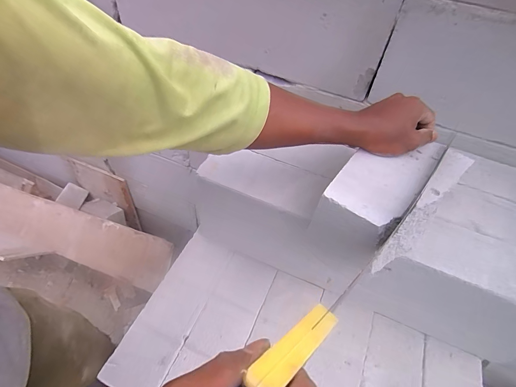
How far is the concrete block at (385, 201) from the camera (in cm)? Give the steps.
Endpoints: (459, 152), (371, 272)
Physical size: about 21.4 cm
Size in the image = sqrt((459 - 371)^2 + (272 - 152)^2) = 149 px
Focal length: about 300 px
Depth = focal length * physical size / size in the image = 300 * 21.4 / 149 = 43.1 cm
